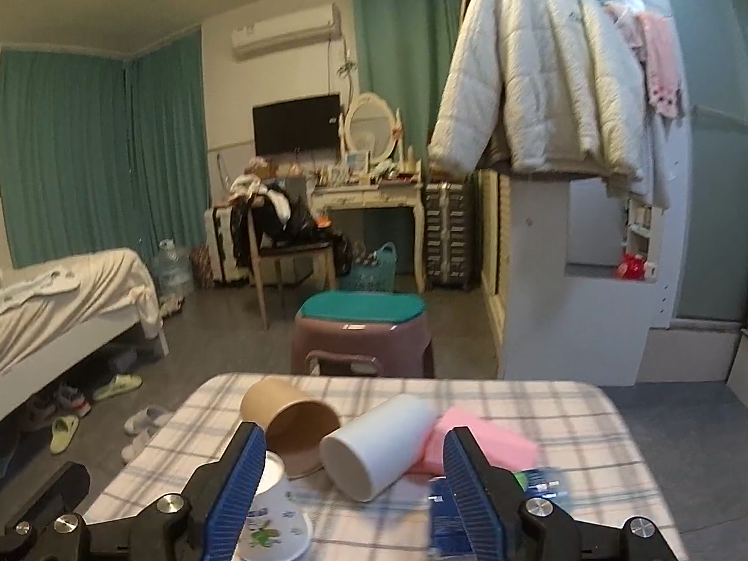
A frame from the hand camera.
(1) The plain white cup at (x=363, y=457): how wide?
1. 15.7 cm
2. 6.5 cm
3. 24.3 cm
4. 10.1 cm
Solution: 2
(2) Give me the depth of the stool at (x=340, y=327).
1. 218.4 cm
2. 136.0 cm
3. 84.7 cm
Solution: 3
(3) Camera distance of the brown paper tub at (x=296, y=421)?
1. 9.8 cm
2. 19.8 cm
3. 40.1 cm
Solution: 3
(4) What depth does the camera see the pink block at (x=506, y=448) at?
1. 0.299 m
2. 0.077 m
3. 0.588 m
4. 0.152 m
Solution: 1
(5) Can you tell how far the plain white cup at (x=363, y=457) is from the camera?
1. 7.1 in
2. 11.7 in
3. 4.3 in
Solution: 2
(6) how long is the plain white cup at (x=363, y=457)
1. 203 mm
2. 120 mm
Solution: 2
